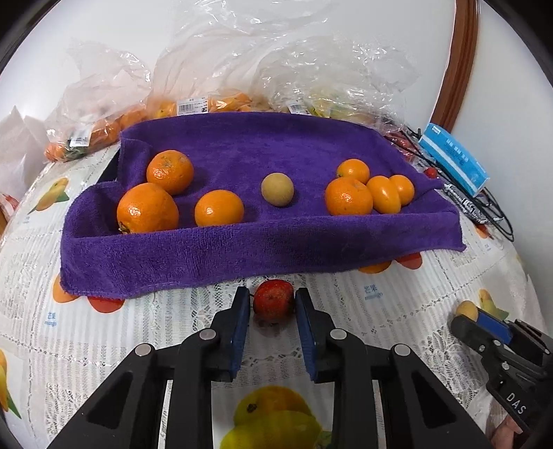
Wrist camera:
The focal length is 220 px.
Check if the spot at [165, 154] is closer to camera than the spot at [364, 324]. Answer yes or no.
no
depth from camera for the small red fruit @ [274, 300]
(in meters) A rough figure will do. Just the number.
0.11
Depth comparison between the spot at [112, 167] and the purple towel @ [241, 248]: which is farther?
spot at [112, 167]
How far does the camera sit from the spot at [109, 121] in meters? A rough figure will do. Just the number.
0.20
From this vantage point, how far off is the spot at [435, 155] in meters? A rough figure will do. Just the number.
0.32
